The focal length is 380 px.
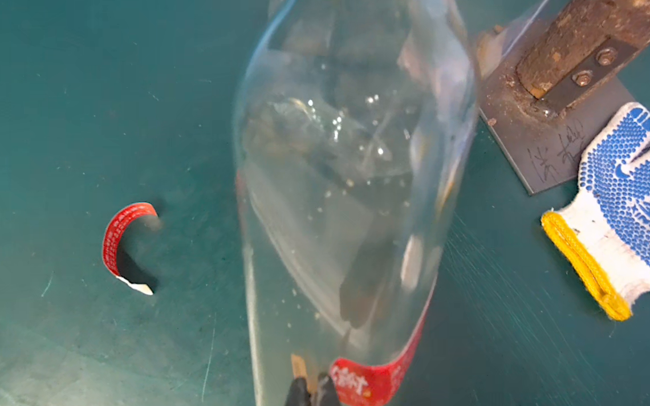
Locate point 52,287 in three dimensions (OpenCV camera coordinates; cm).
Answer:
(-16.9, 4.8, 23.0)

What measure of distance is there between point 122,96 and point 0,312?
0.157 metres

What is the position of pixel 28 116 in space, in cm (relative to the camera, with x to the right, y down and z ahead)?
(-22.0, -6.0, 26.9)

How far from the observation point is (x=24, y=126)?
0.266 meters

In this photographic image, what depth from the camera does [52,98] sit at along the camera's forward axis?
0.910 feet

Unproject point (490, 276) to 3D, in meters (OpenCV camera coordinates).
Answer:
(0.116, 0.047, 0.280)

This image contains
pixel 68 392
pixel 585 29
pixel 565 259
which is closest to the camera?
pixel 68 392

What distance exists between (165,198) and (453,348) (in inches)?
8.43

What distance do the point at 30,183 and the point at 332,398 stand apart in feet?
0.878

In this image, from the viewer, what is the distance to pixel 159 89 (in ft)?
0.968

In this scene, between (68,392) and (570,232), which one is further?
(570,232)

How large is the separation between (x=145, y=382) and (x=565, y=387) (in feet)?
0.852

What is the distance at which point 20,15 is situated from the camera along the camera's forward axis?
30.1cm

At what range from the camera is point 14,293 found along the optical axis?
0.740 ft

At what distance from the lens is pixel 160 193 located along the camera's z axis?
264 mm

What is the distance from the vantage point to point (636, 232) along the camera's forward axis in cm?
29.9

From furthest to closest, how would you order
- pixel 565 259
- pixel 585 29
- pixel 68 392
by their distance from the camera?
pixel 565 259 → pixel 585 29 → pixel 68 392

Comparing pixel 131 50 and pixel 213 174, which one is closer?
pixel 213 174

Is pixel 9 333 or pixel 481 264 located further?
pixel 481 264

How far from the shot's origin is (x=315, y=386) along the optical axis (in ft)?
0.308

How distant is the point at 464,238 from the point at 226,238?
0.171 meters

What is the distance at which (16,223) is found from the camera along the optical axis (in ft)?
0.787

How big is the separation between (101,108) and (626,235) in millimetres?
402
